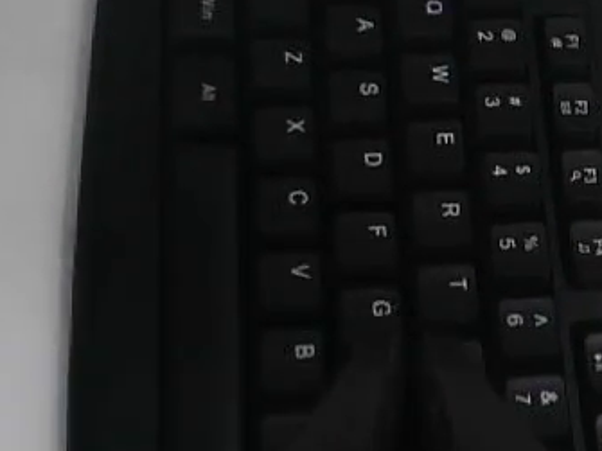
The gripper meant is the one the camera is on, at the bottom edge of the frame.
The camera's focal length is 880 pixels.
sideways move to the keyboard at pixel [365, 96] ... Left 0.3in
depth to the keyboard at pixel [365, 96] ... 8.9in
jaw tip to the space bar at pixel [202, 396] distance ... 3.7in
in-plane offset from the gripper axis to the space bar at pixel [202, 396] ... Left 1.8in, down 1.6in
